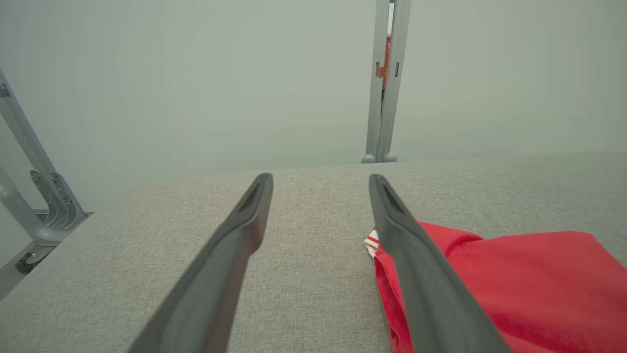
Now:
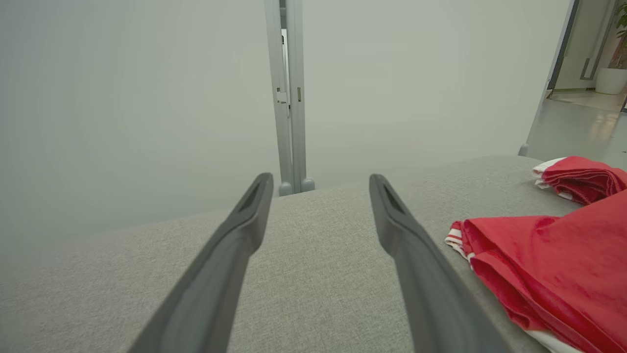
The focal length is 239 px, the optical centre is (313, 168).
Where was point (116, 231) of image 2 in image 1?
[250, 171]
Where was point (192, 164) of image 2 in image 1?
[291, 129]
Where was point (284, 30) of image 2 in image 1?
[392, 4]
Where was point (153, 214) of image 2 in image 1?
[255, 168]
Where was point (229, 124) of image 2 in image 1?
[327, 95]
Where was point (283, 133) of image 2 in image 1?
[375, 107]
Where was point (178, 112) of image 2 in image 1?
[287, 81]
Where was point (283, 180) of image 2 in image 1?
[367, 153]
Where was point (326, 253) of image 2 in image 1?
[432, 210]
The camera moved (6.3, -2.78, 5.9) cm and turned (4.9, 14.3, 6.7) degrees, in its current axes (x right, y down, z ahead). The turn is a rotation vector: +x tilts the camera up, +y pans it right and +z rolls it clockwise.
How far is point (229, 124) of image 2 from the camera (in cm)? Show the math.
Same point in image 1: (327, 95)
Lens distortion: small
Corrected for the turn = (327, 95) rotated by (-4.9, -14.3, -6.7) degrees = (260, 118)
Shift in x = 260 - 229 = 31 px
Pixels from centre = 260 - 313 = -53 px
Depth = (focal length * move right - pixels from centre * move ahead) / shift = (239 * 6.3 - (-53) * 5.9) / 31 = (1505.7 - (-312.7)) / 31 = 1818.4 / 31 = 58.7 cm
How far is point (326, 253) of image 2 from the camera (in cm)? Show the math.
Same point in image 1: (432, 210)
Lens distortion: small
Corrected for the turn = (432, 210) rotated by (-4.9, -14.3, -6.7) degrees = (371, 217)
Shift in x = 371 - 326 = 45 px
Pixels from centre = 371 - 313 = 58 px
Depth = (focal length * move right - pixels from centre * move ahead) / shift = (239 * 6.3 - 58 * 5.9) / 45 = (1505.7 - 342.2) / 45 = 1163.5 / 45 = 25.9 cm
